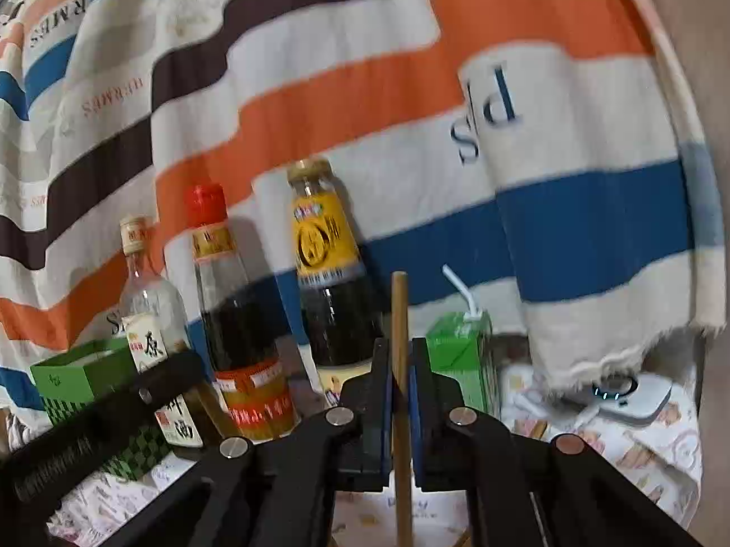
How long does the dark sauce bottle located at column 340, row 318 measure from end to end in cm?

Roughly 14.8 centimeters

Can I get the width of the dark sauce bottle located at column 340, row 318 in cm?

Roughly 4.4 centimeters

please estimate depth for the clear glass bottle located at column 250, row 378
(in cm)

Roughly 25.0 centimeters

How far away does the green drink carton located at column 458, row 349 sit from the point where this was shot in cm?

Roughly 21.8 centimeters

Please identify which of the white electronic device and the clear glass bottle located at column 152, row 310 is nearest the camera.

The white electronic device

